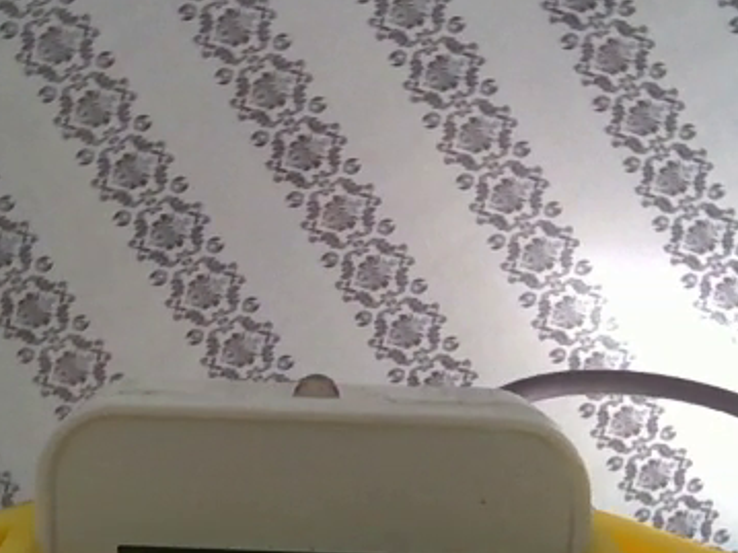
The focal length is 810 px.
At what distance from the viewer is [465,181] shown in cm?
70.3

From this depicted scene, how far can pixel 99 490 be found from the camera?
0.077 metres

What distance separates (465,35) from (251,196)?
22.5 centimetres

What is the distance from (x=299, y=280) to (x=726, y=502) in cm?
45.1

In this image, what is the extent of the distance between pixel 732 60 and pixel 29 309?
25.22 inches

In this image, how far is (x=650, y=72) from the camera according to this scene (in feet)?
2.327

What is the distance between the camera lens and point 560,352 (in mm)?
738

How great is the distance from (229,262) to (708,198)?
423 mm

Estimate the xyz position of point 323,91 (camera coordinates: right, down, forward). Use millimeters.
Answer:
(-38, -155, 675)

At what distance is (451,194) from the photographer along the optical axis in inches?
27.66

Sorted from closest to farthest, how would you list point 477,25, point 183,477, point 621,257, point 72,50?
point 183,477 → point 72,50 → point 477,25 → point 621,257

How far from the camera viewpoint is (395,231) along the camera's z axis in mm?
701

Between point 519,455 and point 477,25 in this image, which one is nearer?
point 519,455

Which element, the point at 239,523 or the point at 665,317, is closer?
the point at 239,523

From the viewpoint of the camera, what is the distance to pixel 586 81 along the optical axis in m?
0.703

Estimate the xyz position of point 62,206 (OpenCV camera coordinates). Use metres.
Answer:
(-0.257, -0.059, 0.659)

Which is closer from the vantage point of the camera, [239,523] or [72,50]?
[239,523]

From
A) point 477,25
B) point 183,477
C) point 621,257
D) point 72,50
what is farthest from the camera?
point 621,257

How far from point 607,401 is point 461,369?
13.9cm

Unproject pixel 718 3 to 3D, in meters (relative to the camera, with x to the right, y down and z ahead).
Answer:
(0.298, -0.234, 0.707)

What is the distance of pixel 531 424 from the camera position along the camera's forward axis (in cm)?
7.9

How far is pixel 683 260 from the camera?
73.9 cm

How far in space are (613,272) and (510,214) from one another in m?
0.107
